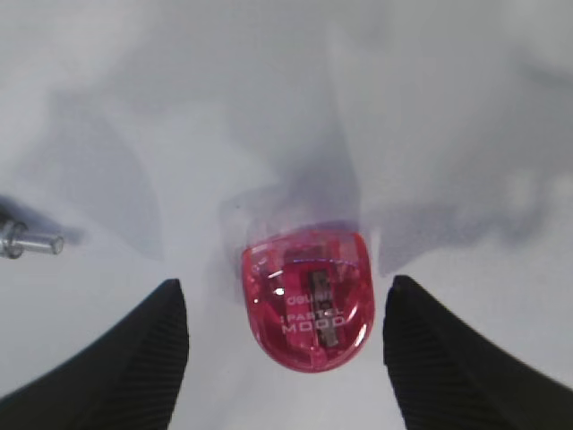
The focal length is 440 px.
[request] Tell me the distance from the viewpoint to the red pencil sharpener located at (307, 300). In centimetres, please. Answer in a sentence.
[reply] The camera is separated from the red pencil sharpener located at (307, 300) by 12.2 cm.
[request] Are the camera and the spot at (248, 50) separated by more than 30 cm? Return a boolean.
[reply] False
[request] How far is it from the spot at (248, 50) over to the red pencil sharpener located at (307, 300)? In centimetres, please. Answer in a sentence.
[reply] The Euclidean distance from the spot at (248, 50) to the red pencil sharpener located at (307, 300) measures 6.9 cm.
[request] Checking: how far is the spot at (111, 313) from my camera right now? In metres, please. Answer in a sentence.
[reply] In this image, the depth of the spot at (111, 313) is roughly 0.141 m.
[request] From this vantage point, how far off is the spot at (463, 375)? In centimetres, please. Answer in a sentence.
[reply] From where the picture was taken, the spot at (463, 375) is about 7.4 cm away.
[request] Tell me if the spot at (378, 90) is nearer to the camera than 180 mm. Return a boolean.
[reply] True
